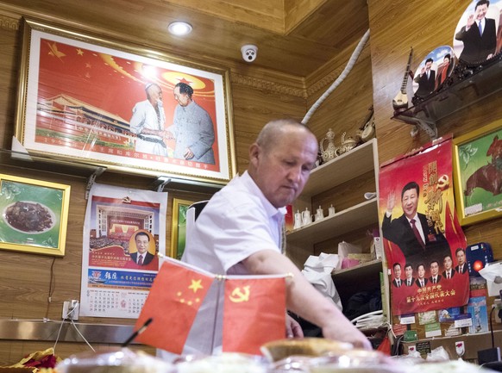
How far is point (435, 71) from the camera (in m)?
3.277
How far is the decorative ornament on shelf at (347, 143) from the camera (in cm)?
415.8
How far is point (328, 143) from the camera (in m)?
4.383
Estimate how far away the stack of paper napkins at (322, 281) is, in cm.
406.2
